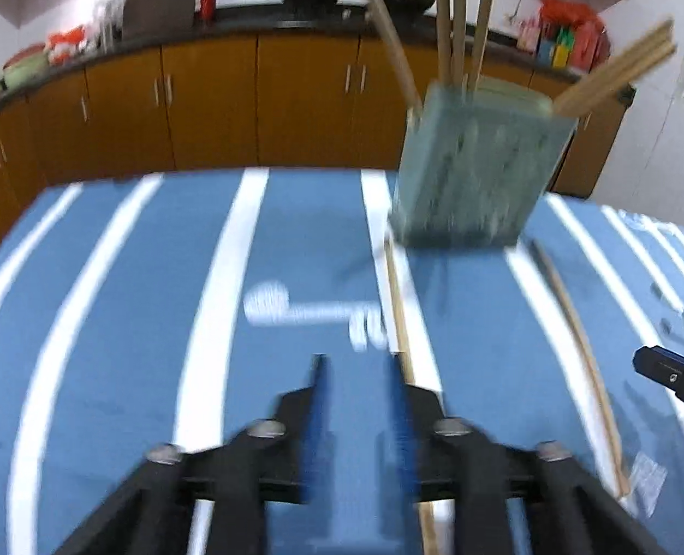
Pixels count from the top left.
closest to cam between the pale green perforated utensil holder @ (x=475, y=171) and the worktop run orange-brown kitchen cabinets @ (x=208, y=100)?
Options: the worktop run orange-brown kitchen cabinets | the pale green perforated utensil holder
the pale green perforated utensil holder

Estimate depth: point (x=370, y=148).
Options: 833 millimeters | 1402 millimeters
1402 millimeters

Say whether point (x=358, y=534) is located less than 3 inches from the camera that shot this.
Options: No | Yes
No

